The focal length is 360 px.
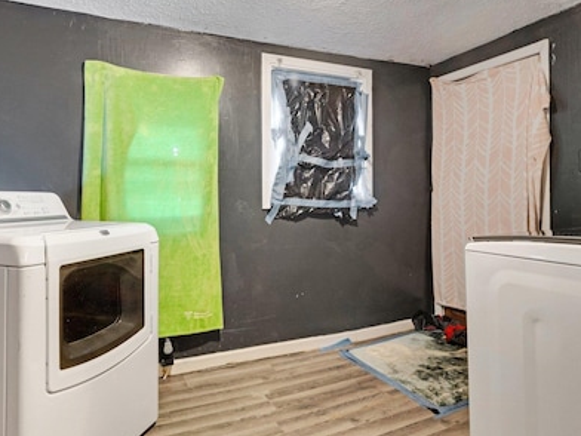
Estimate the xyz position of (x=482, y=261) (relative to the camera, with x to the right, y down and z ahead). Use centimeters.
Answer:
(62, 14, 124)

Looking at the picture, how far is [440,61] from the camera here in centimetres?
287

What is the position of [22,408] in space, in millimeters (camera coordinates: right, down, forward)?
(-821, 577, 1129)

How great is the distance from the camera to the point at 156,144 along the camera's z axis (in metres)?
2.08

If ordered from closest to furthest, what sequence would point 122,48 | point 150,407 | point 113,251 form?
point 113,251, point 150,407, point 122,48

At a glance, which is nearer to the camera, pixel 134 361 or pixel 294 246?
pixel 134 361

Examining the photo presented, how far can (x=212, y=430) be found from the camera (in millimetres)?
1727

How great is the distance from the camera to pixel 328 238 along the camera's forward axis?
2.68 m

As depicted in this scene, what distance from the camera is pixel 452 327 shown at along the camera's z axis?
2.69 m

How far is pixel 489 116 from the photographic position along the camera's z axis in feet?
8.20

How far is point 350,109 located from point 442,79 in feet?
2.69

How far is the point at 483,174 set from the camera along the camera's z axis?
8.43 feet

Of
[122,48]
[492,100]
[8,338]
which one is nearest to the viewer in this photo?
[8,338]

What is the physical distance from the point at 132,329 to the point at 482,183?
7.75ft

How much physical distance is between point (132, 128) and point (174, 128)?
0.23 m

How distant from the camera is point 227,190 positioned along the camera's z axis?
93.0 inches

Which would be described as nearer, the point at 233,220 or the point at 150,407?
the point at 150,407

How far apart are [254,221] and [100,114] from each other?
3.72 feet

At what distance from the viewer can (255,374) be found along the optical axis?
89.2 inches

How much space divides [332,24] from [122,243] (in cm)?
175

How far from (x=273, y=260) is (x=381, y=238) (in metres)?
0.91

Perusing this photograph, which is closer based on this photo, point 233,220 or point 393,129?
point 233,220

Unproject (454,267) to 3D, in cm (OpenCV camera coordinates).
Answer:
(123, 36, 285)
